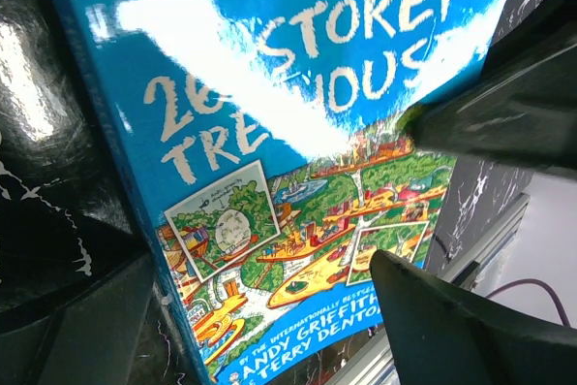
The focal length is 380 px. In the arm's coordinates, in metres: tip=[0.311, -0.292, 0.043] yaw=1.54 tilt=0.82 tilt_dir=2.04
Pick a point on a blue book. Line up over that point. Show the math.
Blue book: at (251, 91)
Where the gripper would land: (263, 255)
Gap right in the image ≈ -0.011 m
Gap up in the image ≈ 0.066 m
Image right, in the arm's axes = (cos(yaw), sin(yaw)) = (cos(1.54), sin(1.54)) = (0.031, 1.000)
Image up, in the arm's axes = (-sin(yaw), cos(yaw)) = (-1.000, 0.031)
Move = gap right * image right + gap up * image up = -0.011 * (0.031, 1.000) + 0.066 * (-1.000, 0.031) = (-0.066, -0.009) m
New position = tip + move = (0.311, -0.292) + (-0.066, -0.009) = (0.245, -0.301) m
Distance to move = sqrt((-0.066)^2 + (-0.009)^2) = 0.067 m
Lined up to begin with (within 0.02 m)? 0.067 >= 0.02, so no
